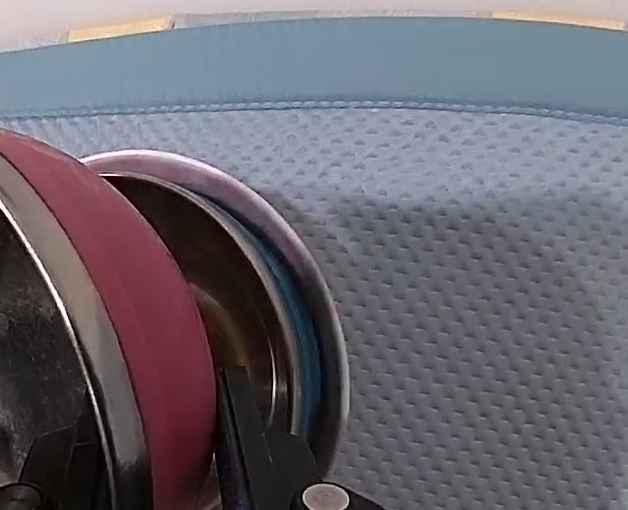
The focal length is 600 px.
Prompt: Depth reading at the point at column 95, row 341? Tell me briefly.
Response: The camera is 3.1 inches from the point at column 95, row 341.

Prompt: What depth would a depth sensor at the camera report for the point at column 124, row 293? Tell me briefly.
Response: 3.5 inches.

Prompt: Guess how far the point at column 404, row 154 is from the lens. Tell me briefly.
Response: Its depth is about 7.8 inches.

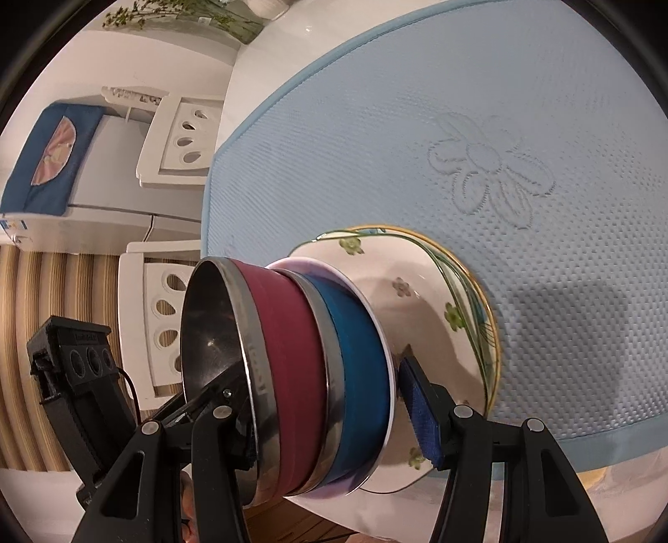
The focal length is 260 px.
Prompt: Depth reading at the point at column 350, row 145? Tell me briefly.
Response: The camera is 8.2 inches from the point at column 350, row 145.

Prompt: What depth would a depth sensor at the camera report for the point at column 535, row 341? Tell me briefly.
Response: 4.7 inches.

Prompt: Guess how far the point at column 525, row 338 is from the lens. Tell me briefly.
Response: Its depth is about 4.8 inches.

